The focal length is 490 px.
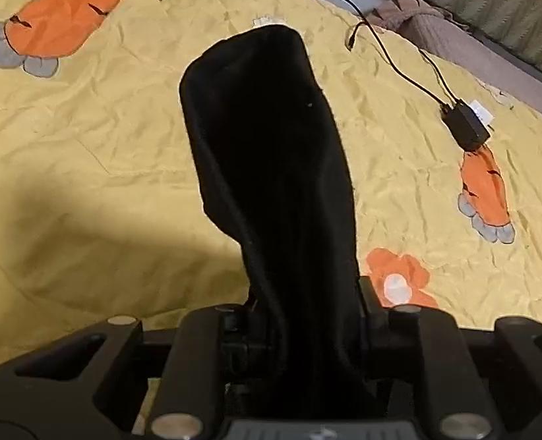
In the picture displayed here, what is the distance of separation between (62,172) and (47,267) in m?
0.087

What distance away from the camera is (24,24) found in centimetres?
43.9

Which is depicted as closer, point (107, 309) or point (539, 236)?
point (107, 309)

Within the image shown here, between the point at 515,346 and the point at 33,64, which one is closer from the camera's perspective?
the point at 515,346

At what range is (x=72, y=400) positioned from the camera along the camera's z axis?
0.068 metres

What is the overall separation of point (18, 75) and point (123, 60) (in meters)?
0.117

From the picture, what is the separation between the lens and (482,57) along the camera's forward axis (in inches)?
42.17

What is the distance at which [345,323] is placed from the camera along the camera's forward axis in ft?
0.347

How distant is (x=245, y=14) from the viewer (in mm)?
635

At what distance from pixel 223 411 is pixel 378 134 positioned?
22.42 inches

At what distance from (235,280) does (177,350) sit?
31.3 cm

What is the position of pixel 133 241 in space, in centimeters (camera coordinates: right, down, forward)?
(-10.9, 1.8, 37.8)

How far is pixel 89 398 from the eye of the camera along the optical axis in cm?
6.8

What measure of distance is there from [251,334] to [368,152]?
492mm

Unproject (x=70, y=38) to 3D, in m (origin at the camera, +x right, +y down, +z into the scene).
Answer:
(-0.216, -0.184, 0.461)

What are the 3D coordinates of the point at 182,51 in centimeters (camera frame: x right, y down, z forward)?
(-10.4, -18.9, 52.9)

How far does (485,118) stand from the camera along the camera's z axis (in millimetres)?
726

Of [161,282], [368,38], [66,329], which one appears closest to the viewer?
[66,329]

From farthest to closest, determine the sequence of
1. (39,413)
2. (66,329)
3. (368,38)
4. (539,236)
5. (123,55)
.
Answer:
(368,38), (539,236), (123,55), (66,329), (39,413)

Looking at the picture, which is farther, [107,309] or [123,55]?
[123,55]

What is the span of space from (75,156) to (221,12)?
0.325 meters

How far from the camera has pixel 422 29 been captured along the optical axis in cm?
102.8

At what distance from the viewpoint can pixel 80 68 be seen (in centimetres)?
44.5
